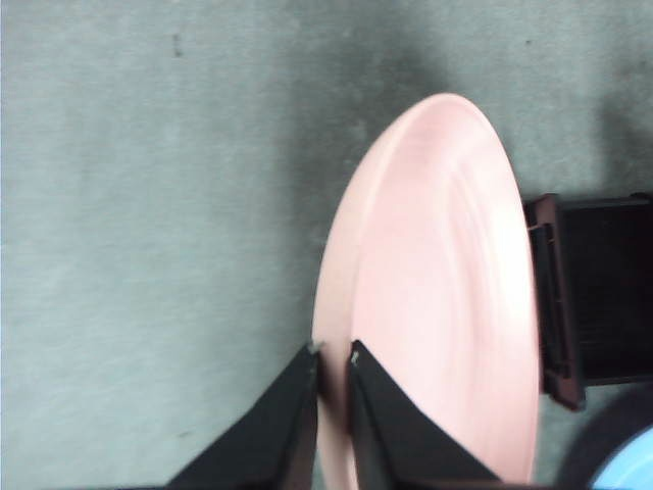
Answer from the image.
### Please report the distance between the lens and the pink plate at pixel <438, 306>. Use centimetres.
19.8

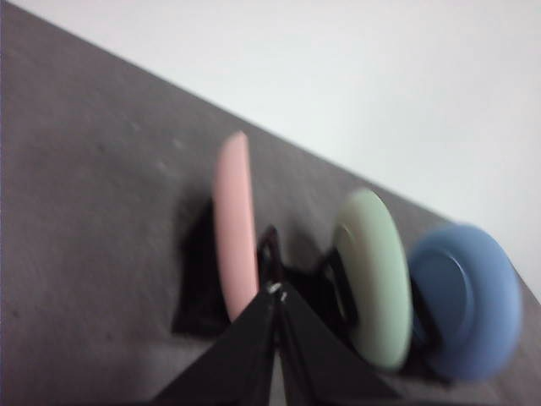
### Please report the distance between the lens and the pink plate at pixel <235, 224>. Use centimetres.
27.8

